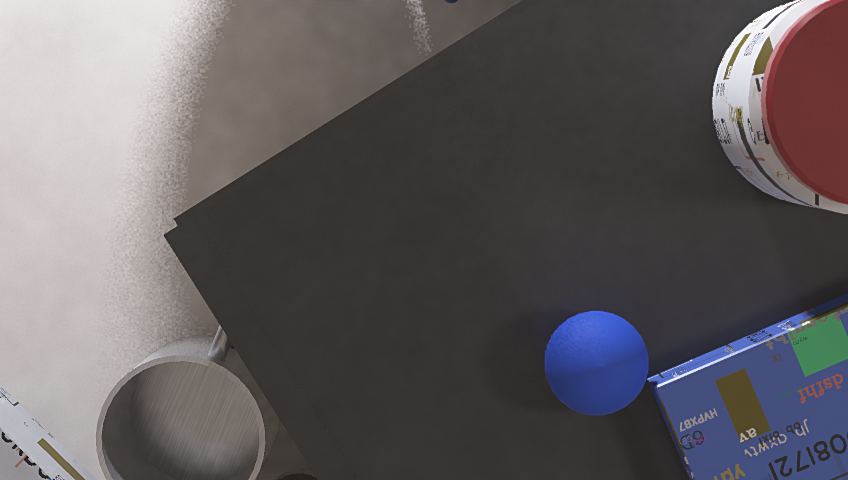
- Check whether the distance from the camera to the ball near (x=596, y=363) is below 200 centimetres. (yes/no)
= yes
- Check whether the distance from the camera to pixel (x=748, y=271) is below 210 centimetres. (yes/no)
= yes
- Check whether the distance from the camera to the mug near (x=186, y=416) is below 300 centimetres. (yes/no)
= yes
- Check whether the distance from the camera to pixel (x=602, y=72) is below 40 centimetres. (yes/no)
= no
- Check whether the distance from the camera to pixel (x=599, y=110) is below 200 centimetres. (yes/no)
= yes
